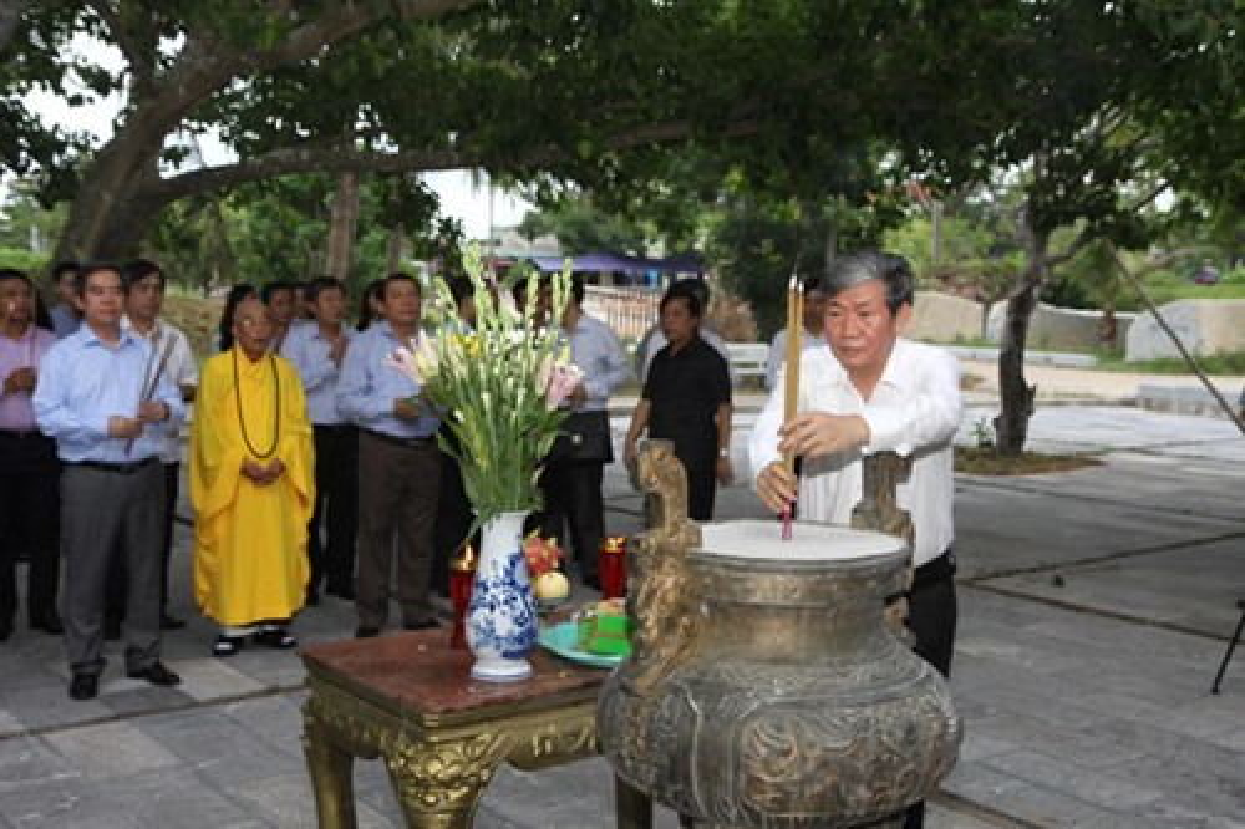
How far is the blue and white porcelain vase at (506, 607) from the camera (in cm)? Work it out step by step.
Edge pixels: (502, 512), (502, 682)
Real span ≈ 39.7 cm
Span in pixels = 682 - 512 = 170 px
Focal length ≈ 1420 px
Distance from the camera = focal length × real span / span in pixels = 1420 × 39.7 / 170 = 331.6 cm
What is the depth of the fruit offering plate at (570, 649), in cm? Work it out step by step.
Edge pixels: (539, 630), (623, 659)
Real span ≈ 21.9 cm
Span in pixels = √((623 - 539)² + (659 - 630)²) = 89 px
Distance from the camera = focal length × real span / span in pixels = 1420 × 21.9 / 89 = 349.4 cm
